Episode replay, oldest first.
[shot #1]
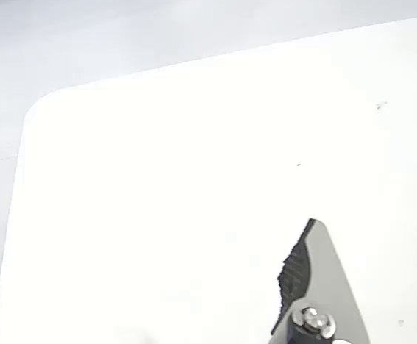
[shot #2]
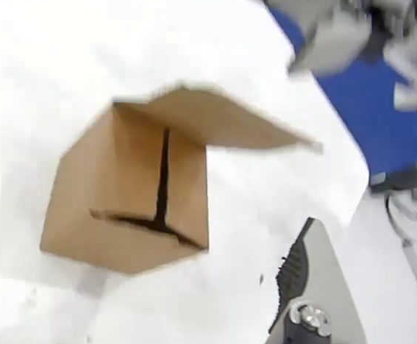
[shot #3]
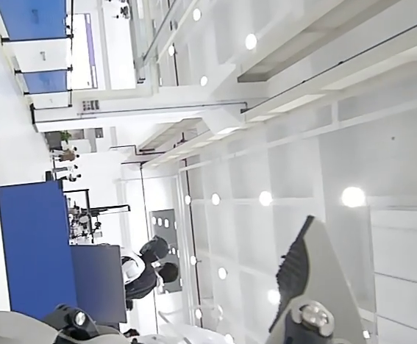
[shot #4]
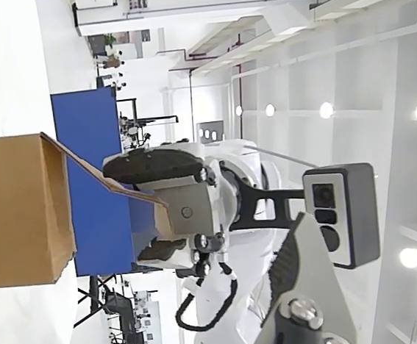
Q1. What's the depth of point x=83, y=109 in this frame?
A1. 102.8 cm

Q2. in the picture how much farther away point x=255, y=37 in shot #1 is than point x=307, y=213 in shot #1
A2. 125.2 cm

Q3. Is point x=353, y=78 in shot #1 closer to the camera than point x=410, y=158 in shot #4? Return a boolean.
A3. True

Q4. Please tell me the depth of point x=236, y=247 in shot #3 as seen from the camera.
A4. 749.1 cm

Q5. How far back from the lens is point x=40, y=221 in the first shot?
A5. 30.9 cm

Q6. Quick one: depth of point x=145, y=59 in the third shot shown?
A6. 732.6 cm

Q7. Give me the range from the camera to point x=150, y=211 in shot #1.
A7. 32.0 cm

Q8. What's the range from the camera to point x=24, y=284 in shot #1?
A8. 27.0 cm

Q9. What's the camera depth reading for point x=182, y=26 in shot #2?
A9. 47.4 cm

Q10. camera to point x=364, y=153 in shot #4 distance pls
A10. 597.3 cm

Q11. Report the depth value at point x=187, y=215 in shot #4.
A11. 24.7 cm

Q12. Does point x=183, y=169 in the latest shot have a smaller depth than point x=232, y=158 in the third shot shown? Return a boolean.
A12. True

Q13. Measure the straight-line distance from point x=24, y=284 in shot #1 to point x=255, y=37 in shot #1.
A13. 149.4 cm

